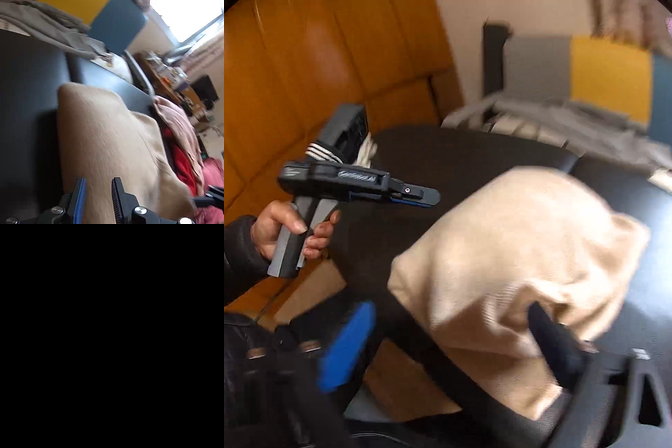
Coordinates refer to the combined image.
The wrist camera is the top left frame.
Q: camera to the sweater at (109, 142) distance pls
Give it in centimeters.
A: Approximately 18.7 centimeters.
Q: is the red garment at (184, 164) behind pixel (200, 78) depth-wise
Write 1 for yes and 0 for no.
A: 0
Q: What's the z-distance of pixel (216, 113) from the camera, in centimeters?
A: Approximately 261.6 centimeters.
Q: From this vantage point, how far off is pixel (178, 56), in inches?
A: Approximately 64.0 inches.
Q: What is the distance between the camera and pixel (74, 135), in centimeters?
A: Approximately 18.5 centimeters.
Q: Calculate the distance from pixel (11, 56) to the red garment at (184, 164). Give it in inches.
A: Approximately 24.4 inches.
